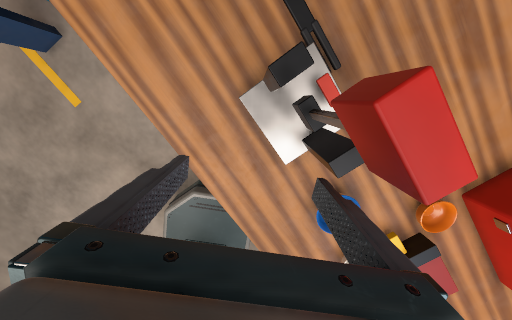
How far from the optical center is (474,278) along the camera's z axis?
24.46 inches

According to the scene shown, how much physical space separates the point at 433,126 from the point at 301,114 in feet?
0.736

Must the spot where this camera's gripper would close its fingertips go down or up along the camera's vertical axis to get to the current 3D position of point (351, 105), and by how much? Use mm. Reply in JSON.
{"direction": "up", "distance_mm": 50}

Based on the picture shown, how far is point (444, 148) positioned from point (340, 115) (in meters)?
0.063

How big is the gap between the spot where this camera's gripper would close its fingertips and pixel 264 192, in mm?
336

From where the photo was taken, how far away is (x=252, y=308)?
0.054 metres

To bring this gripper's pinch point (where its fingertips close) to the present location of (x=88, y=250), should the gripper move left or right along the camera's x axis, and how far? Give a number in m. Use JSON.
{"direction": "left", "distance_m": 0.048}

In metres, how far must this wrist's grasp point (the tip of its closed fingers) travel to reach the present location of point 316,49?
0.322

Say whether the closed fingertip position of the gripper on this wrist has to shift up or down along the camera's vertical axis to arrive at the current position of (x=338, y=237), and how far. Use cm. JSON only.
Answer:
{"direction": "down", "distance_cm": 3.7}

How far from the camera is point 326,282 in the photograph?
6.7 centimetres

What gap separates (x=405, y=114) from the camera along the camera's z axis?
0.098 metres

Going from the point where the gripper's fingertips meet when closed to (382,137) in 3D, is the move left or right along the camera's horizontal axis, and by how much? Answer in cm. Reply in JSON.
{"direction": "right", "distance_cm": 7.1}

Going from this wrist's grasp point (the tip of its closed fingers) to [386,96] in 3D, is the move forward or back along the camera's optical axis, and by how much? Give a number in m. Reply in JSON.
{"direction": "back", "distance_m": 0.112}

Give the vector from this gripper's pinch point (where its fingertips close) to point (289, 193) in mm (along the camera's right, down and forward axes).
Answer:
(92, 70, 330)

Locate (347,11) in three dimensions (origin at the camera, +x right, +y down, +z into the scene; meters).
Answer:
(0.189, -0.307, 0.421)

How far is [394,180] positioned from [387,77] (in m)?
0.063

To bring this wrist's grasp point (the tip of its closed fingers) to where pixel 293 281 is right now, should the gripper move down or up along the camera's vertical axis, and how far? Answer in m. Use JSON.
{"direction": "down", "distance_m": 0.021}

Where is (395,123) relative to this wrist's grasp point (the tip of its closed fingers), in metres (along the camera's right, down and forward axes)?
(0.071, -0.036, -0.109)

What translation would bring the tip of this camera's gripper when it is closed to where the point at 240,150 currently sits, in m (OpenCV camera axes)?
(-0.035, -0.041, 0.296)

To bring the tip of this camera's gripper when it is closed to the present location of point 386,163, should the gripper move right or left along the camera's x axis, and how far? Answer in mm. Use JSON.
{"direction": "right", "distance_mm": 84}
